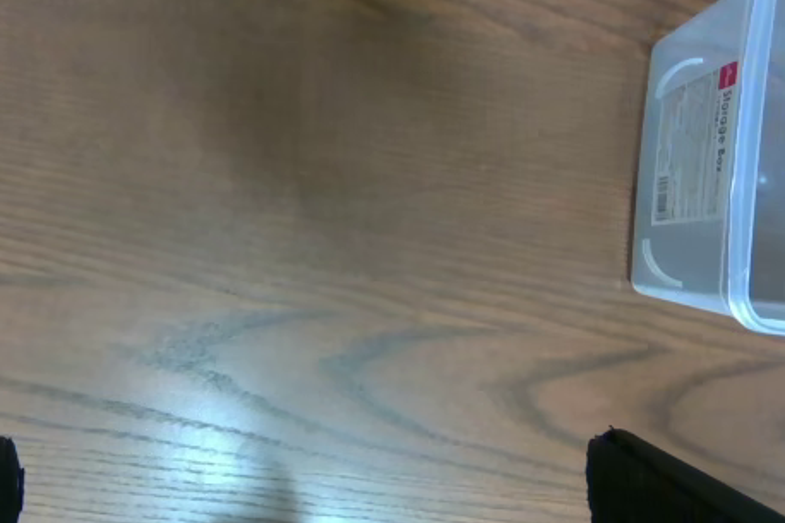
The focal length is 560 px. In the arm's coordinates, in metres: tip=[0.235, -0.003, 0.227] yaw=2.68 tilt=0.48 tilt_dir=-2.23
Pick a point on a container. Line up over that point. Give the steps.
Container: at (751, 194)
Where the gripper would land: (279, 320)
Offset right in the image ≈ 0.209 m
Offset up in the image ≈ 0.068 m
Image right, in the arm's axes = (cos(yaw), sin(yaw)) = (cos(2.68), sin(2.68)) = (-0.895, 0.445)
Image up, in the arm's axes = (-sin(yaw), cos(yaw)) = (-0.445, -0.895)
Move = offset right × image right + offset up × image up = 0.209 × (-0.895, 0.445) + 0.068 × (-0.445, -0.895) = (-0.217, 0.032) m
Target = tip + move = (0.235, -0.003) + (-0.217, 0.032) = (0.018, 0.029) m
Length of the move = √((-0.217)² + 0.032²) = 0.219 m
Already lined up (within 0.02 m)? 0.219 ≥ 0.02, so no
